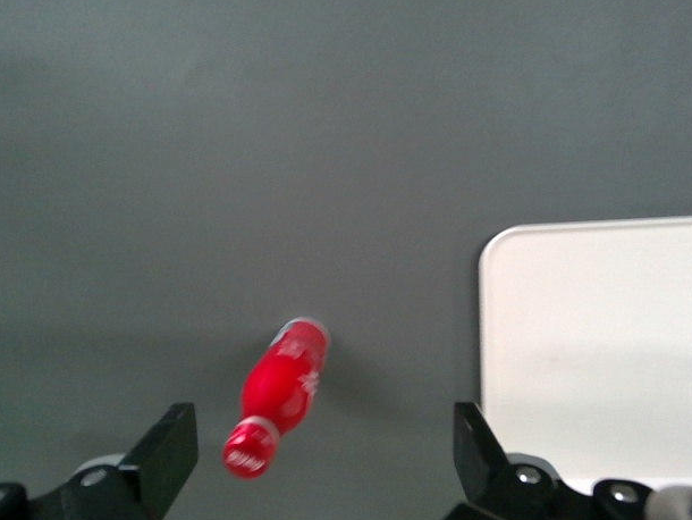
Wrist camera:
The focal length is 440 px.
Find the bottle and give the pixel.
(278, 391)
